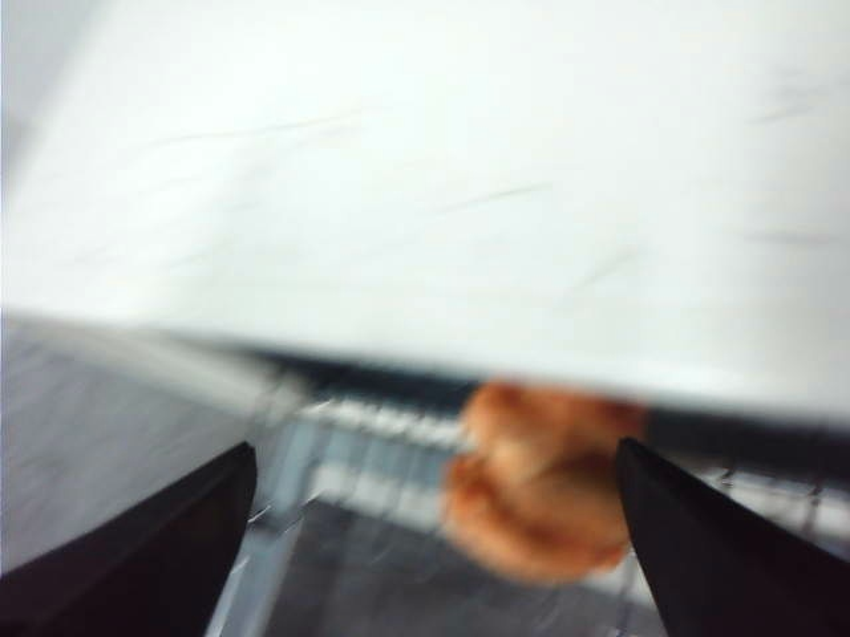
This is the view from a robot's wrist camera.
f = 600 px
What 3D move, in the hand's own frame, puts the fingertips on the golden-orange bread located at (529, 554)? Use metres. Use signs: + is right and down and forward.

+0.024, +0.043, +0.020

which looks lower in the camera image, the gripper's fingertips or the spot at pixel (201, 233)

the gripper's fingertips

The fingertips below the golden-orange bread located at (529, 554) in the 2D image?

no

